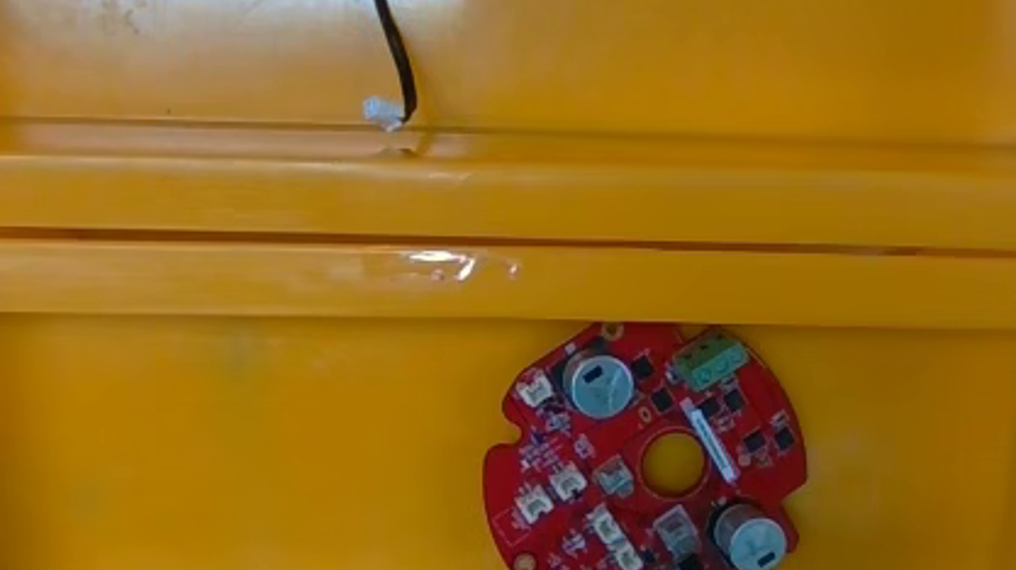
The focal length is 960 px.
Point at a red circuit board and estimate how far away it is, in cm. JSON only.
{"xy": [546, 505], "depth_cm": 26.1}
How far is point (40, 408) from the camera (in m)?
0.265
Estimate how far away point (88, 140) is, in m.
0.241
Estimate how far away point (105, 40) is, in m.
0.239
